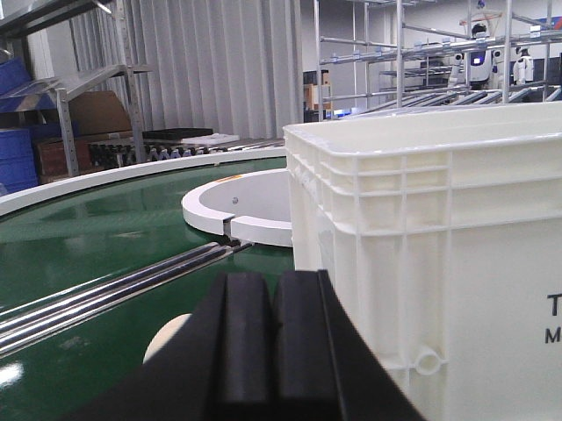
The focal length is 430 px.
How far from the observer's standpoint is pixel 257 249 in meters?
0.747

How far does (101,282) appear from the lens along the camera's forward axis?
26.16 inches

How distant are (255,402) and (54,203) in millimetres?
1301

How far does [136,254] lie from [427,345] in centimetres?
59.0

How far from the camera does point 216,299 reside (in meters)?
0.101

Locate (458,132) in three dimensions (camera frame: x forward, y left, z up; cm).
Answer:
(53.2, -23.0, 7.2)

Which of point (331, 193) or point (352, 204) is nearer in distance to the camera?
point (352, 204)

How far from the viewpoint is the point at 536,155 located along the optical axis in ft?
0.838

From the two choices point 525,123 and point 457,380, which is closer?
point 457,380

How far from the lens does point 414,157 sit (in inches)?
9.77

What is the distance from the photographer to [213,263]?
70.5 cm

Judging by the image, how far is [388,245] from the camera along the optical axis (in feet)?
0.872

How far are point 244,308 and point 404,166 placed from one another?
0.575 feet

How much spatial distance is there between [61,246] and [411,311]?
29.61 inches

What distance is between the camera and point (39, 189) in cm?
129.1

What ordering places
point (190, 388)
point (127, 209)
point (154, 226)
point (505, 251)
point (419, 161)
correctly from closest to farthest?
point (190, 388) < point (419, 161) < point (505, 251) < point (154, 226) < point (127, 209)

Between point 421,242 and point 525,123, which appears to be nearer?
point 421,242

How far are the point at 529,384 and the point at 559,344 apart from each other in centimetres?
3.5

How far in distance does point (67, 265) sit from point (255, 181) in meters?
0.597

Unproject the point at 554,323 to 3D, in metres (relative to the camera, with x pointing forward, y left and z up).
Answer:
(0.288, -0.188, -0.087)

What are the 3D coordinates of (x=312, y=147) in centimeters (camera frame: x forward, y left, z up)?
(34.4, -3.3, 3.5)

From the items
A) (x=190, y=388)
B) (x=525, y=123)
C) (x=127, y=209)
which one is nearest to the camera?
(x=190, y=388)

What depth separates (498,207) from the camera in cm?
26.3
